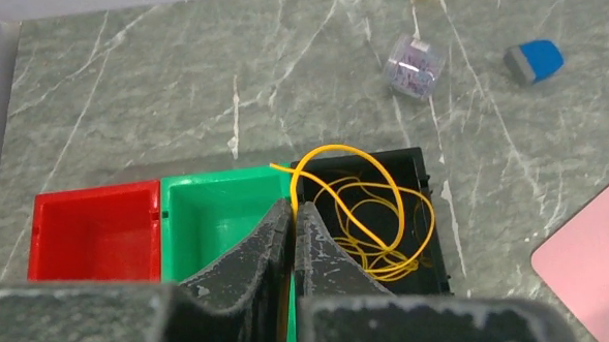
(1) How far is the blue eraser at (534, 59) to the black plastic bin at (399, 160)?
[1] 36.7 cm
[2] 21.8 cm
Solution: 2
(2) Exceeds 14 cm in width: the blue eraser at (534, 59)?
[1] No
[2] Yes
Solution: 1
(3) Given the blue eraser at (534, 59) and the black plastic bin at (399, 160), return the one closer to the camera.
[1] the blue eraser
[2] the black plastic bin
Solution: 2
